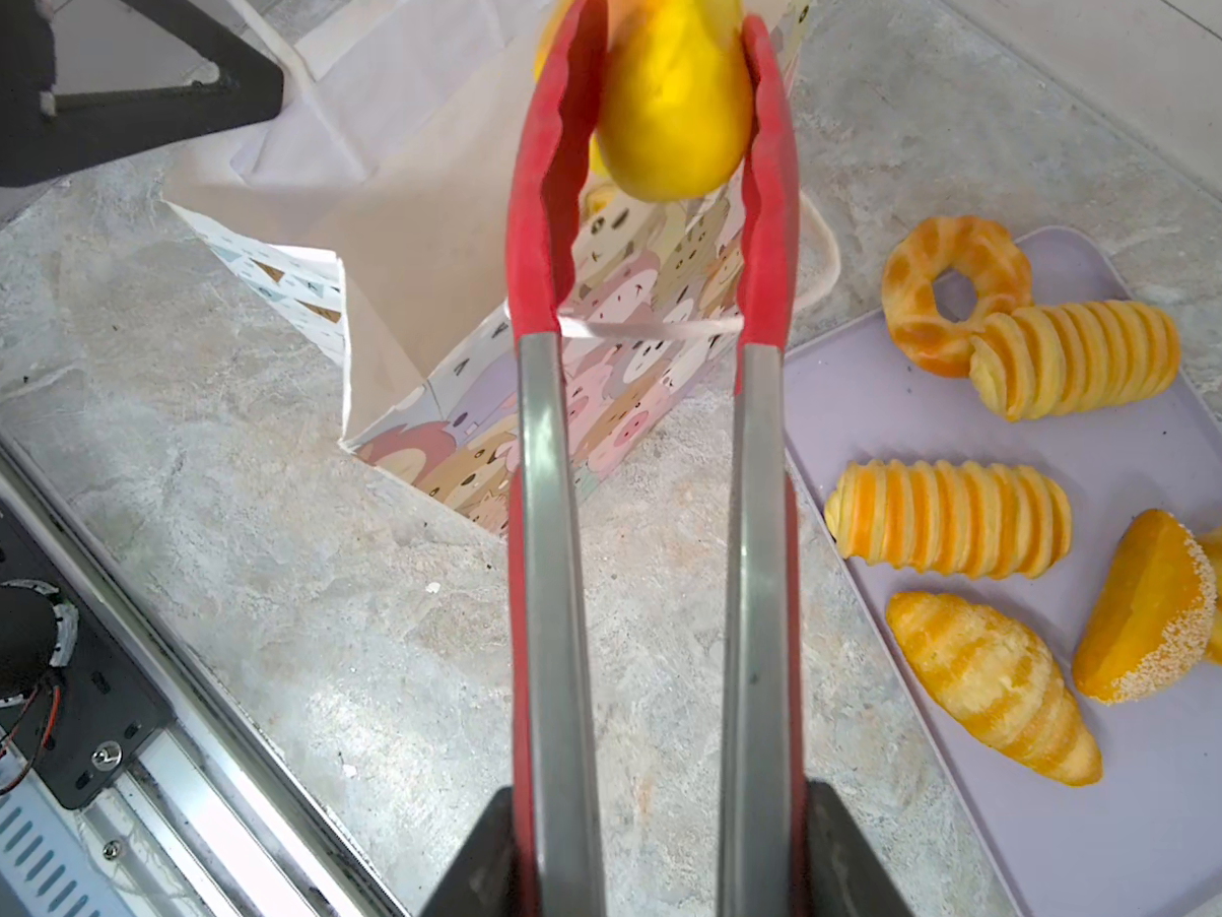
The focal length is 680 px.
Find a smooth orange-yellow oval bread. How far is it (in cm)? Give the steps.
Location: (975, 654)
Edges: (962, 725), (1040, 640)
Span in the image = sqrt((1040 - 962)^2 + (725 - 640)^2) = 115 px
Physical span ≈ 6.4 cm
Depth = focal length * physical span / span in the image = 680 * 6.4 / 115 = 37.8 cm
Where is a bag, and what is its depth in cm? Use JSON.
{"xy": [346, 205], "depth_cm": 26.7}
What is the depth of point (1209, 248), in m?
0.502
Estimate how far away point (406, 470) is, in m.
0.229
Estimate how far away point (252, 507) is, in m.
0.456
